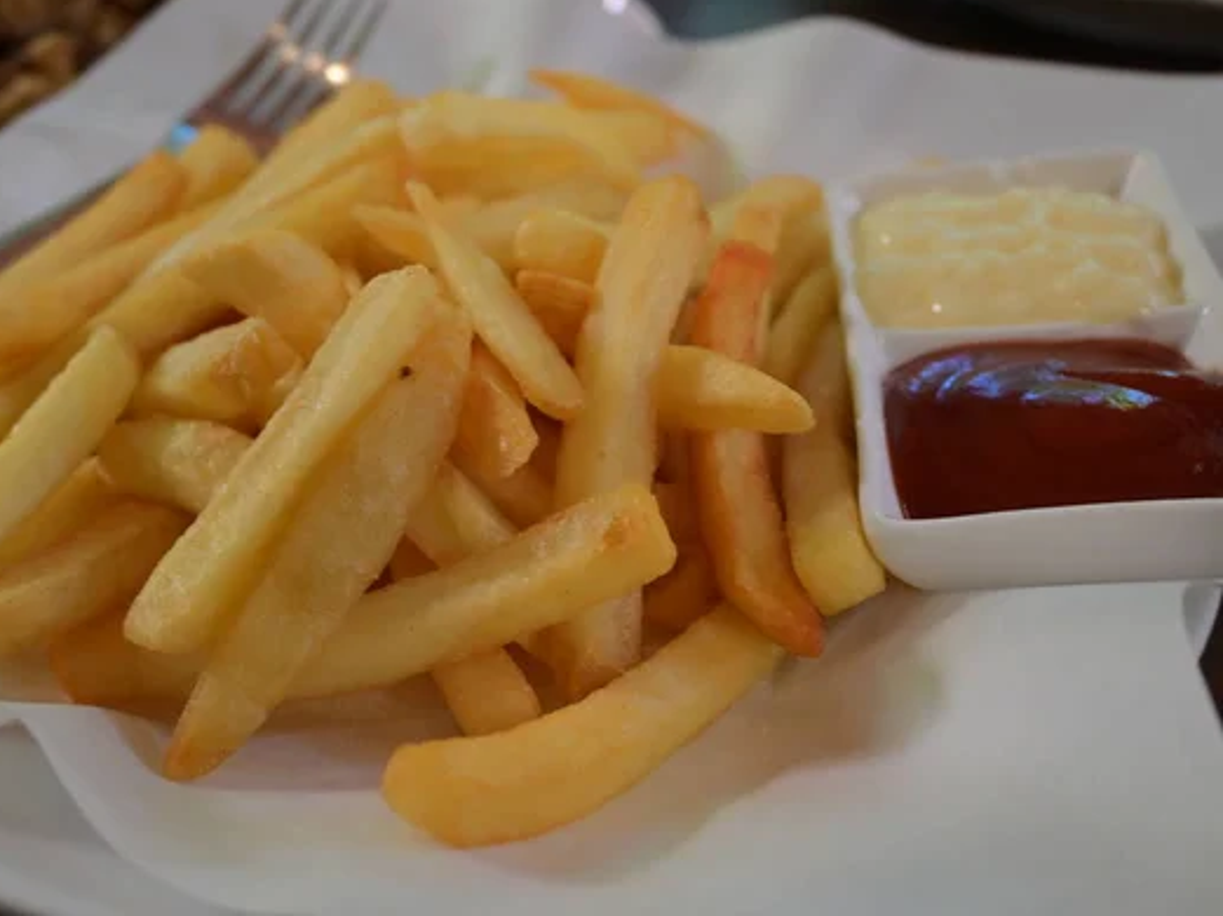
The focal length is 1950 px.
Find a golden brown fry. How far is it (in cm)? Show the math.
Pixel: (426, 609)
Edge pixels: (73, 698), (670, 543)
Span in the image = √((670 − 73)² + (698 − 543)²) = 617 px
Real span ≈ 8.2 cm
Depth = focal length × real span ÷ span in the image = 1950 × 8.2 ÷ 617 = 25.9 cm
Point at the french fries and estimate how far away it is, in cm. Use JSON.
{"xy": [390, 447], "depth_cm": 26.1}
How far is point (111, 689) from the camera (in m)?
0.272
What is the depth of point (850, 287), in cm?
31.9
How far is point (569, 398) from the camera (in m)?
0.268
